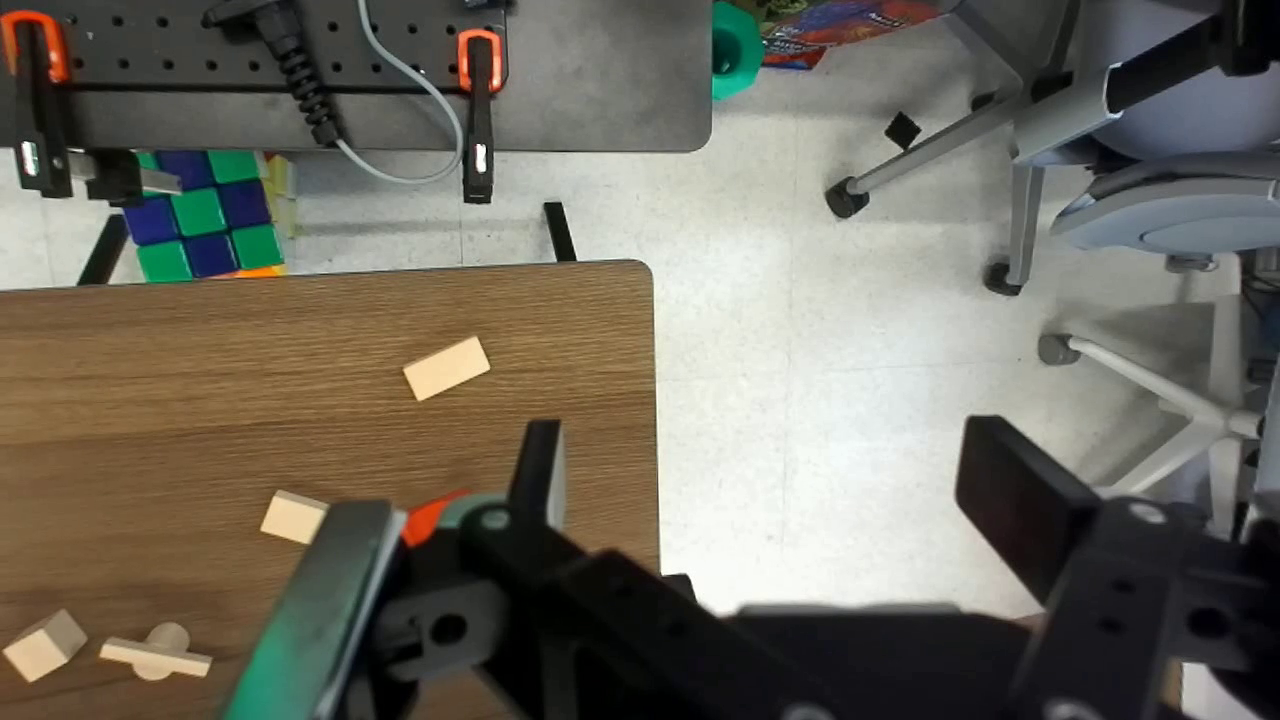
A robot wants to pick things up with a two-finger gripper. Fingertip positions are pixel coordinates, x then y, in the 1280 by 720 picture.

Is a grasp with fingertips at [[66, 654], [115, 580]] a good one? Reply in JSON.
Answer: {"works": false, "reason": "misses"}

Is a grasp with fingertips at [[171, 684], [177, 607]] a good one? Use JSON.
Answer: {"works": true}

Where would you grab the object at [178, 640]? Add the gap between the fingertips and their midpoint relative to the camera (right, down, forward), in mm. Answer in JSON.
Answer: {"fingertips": [[113, 616], [222, 663]], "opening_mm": 84, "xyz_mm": [-354, 209, 550]}

